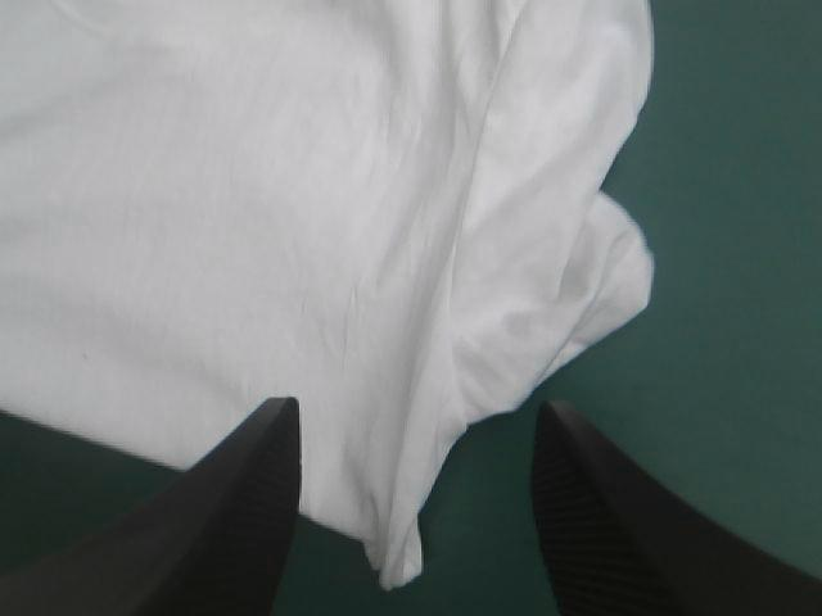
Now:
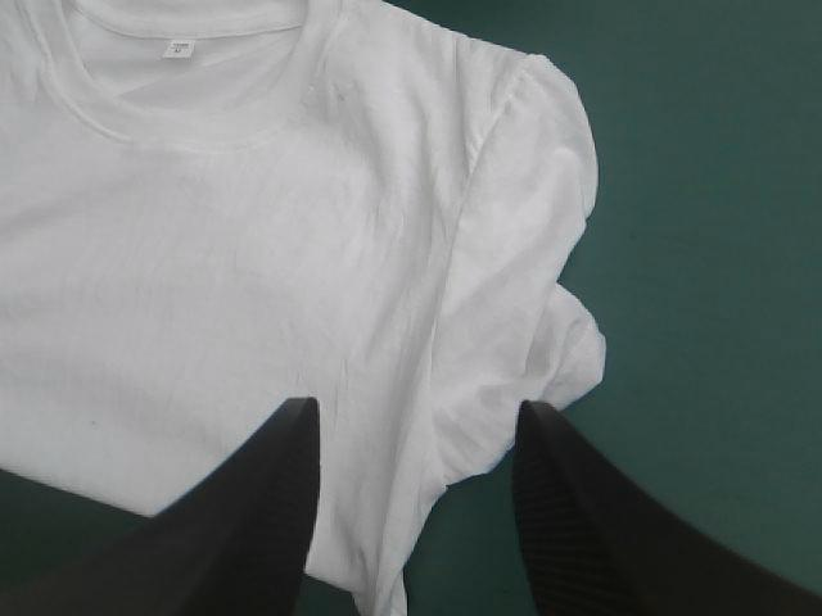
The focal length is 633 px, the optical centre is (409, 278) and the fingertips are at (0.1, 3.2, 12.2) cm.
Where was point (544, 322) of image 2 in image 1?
[583, 236]
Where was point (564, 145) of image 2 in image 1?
[613, 21]
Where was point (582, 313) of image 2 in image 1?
[628, 226]
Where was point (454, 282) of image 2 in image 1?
[478, 191]
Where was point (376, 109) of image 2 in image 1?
out of view
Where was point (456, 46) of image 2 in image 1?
out of view
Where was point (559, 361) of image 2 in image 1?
[598, 283]
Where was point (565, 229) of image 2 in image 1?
[612, 124]
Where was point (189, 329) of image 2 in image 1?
[184, 251]
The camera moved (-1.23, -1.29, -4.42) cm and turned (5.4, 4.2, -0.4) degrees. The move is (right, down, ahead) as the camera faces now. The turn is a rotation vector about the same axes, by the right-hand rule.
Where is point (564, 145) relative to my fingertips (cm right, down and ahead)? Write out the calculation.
In image 1: (613, 21)
Lens distortion: small
Without the rotation = (613, 21) rotated by (-5.4, -4.2, 0.4) degrees = (559, 94)
Parallax in y = 94 - 145 = -51 px
Pixels from centre = 94 - 278 = -184 px
Depth = (focal length * move down - pixels from centre * move ahead) / parallax = (633 * (-1.29) - (-184) * (-4.42)) / (-51) = (-816.57 - 813.28) / (-51) = -1629.85 / (-51) = 32.0 cm
Right of the camera = (x - centre x) * depth / focal length = (564 - 409) * 32.0 / 633 = 7.8 cm
Down from the camera = (y - centre y) * depth / focal length = (145 - 278) * 32.0 / 633 = -6.7 cm
From the fingertips = (right, down, depth) - fingertips = (7.8, -6.7, 32.0) - (0.1, 3.2, 12.2) = (7.7, -9.9, 19.8) cm
If I closed now, would that point be between the fingertips? no
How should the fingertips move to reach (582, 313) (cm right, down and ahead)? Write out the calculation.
In image 1: (628, 226)
Lens distortion: small
Without the rotation = (628, 226) rotated by (-5.4, -4.2, 0.4) degrees = (577, 288)
Parallax in y = 288 - 313 = -25 px
Pixels from centre = 288 - 278 = 10 px
Depth = (focal length * move down - pixels from centre * move ahead) / parallax = (633 * (-1.29) - 10 * (-4.42)) / (-25) = (-816.57 - (-44.2)) / (-25) = -772.37 / (-25) = 30.9 cm
Right of the camera = (x - centre x) * depth / focal length = (582 - 409) * 30.9 / 633 = 8.4 cm
Down from the camera = (y - centre y) * depth / focal length = (313 - 278) * 30.9 / 633 = 1.7 cm
From the fingertips = (right, down, depth) - fingertips = (8.4, 1.7, 30.9) - (0.1, 3.2, 12.2) = (8.3, -1.5, 18.7) cm
If I closed now, would that point be between the fingertips? no
